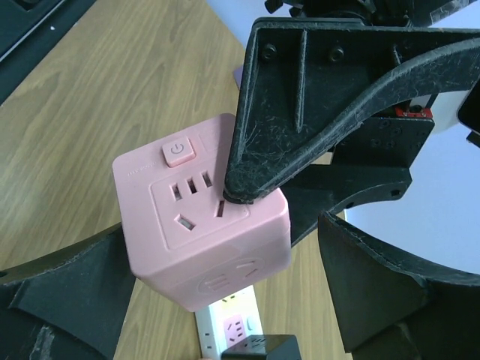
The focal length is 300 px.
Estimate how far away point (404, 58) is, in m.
0.130
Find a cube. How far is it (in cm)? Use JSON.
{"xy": [203, 233], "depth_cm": 10.1}
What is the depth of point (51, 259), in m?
0.091
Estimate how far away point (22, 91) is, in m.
0.262
